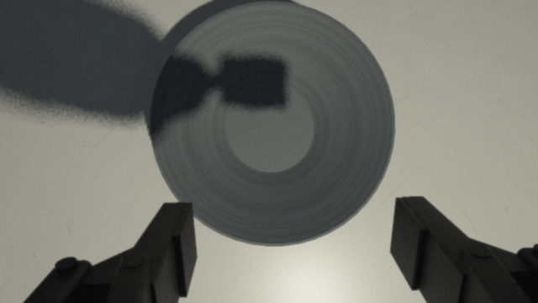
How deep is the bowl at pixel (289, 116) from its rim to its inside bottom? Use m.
Approx. 0.037 meters
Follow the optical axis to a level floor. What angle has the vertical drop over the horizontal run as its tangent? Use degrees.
Approx. 84°
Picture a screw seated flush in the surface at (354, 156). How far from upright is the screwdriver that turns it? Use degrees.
Approx. 40°
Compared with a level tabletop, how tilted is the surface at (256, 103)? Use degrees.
Approx. 0°
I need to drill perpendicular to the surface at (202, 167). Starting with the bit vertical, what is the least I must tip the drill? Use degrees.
Approx. 39°
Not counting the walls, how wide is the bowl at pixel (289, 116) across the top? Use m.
Approx. 0.152 meters
